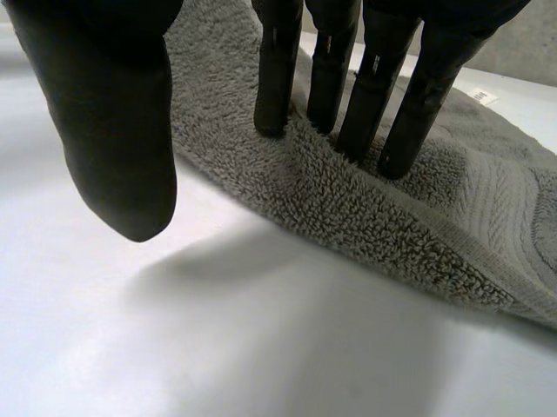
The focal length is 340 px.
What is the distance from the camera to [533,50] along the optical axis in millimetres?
554

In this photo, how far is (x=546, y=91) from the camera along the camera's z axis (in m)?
0.516

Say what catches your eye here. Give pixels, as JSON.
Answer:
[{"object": "towel", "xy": [366, 208]}]

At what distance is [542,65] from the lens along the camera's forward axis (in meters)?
0.553
